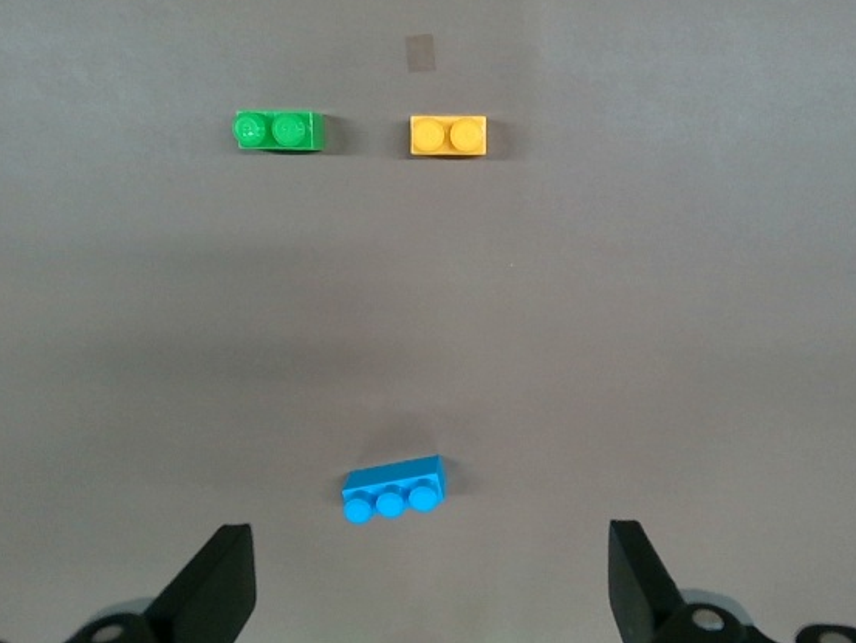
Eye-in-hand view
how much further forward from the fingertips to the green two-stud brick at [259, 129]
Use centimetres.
32.9 cm from the fingertips.
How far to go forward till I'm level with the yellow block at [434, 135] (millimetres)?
341 mm ahead.
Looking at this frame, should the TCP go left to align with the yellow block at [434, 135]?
yes
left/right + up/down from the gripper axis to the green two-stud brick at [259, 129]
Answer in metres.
The gripper should go 0.160 m left and 0.175 m up.
